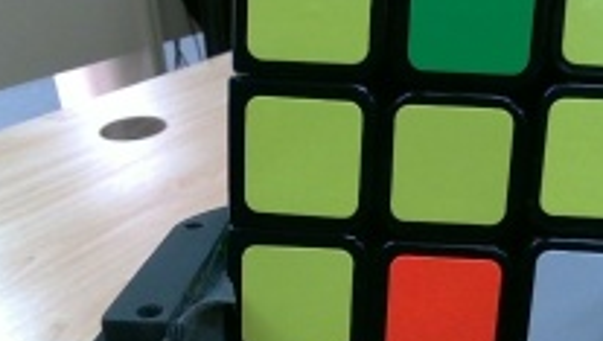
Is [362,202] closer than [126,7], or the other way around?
[362,202]

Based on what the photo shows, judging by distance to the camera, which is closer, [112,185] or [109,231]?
[109,231]

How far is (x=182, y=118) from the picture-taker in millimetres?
515

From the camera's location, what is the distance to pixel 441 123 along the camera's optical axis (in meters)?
0.08

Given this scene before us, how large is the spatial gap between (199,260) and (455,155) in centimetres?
3.7

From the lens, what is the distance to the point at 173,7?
194.0 centimetres

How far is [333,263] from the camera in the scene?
0.09 metres

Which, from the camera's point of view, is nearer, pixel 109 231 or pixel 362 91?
pixel 362 91

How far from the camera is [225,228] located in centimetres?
9.8

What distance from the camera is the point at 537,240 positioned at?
0.08 meters

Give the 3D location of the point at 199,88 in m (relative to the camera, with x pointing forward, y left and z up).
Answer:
(0.576, 0.087, 0.070)

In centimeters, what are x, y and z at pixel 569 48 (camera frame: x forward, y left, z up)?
(8.0, -3.4, 1.6)

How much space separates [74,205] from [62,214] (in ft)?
0.04

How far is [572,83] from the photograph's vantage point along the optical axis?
0.08 m

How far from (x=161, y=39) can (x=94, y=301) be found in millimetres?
1722

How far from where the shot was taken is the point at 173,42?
6.578 feet

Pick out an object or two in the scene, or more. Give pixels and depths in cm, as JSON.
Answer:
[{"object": "cube", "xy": [452, 155], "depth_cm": 8.3}]

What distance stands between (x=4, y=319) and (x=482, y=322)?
268 millimetres
